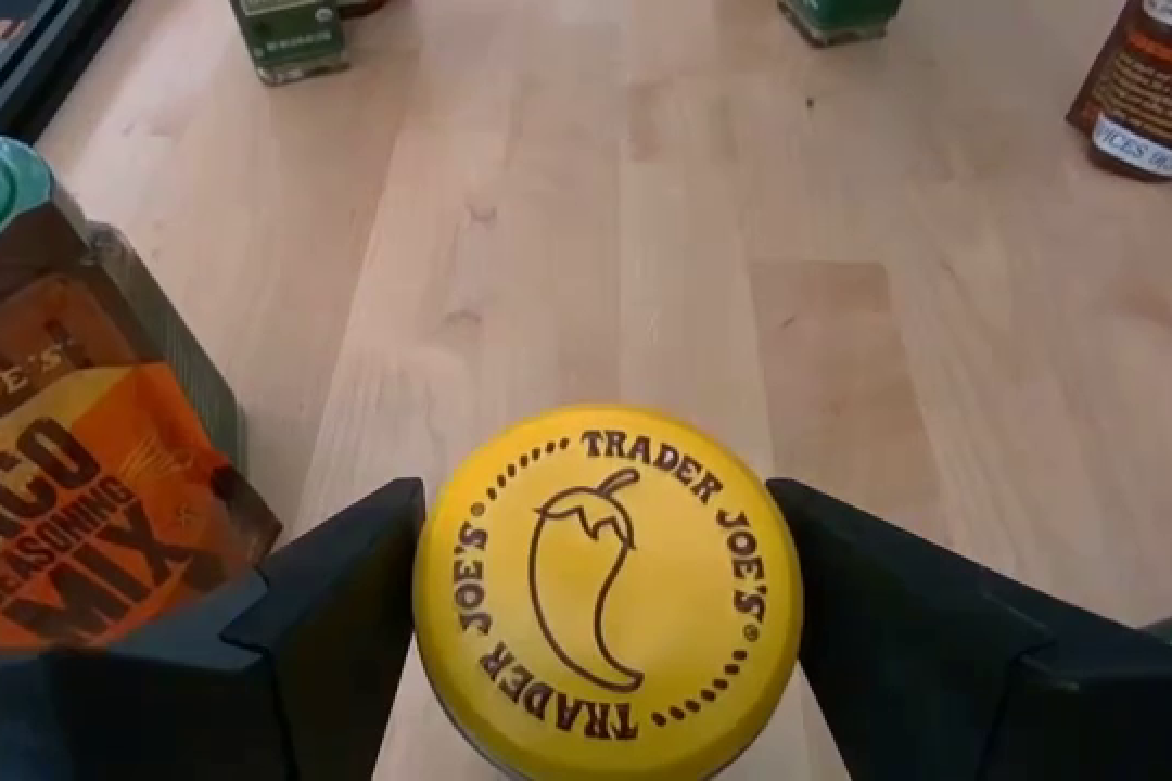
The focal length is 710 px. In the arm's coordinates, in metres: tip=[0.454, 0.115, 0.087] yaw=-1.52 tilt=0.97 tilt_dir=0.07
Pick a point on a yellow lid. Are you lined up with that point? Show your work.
Yellow lid: at (606, 586)
Going straight down, the gripper lands at: (594, 520)
Error right in the picture ≈ -0.001 m
Error up in the picture ≈ -0.017 m
Picture right, in the arm's axes = (cos(yaw), sin(yaw)) = (cos(-1.52), sin(-1.52)) = (0.051, -0.999)
Picture up, in the arm's axes = (-sin(yaw), cos(yaw)) = (0.999, 0.051)
Move = error right × picture right + error up × picture up = -0.001 × (0.051, -0.999) + (-0.017) × (0.999, 0.051) = (-0.017, 0.000) m
New position = tip + move = (0.454, 0.115) + (-0.017, 0.000) = (0.437, 0.115) m
Distance to move = √((-0.017)² + 0.000²) = 0.017 m
Lined up (within 0.02 m)? 0.017 < 0.02, so yes
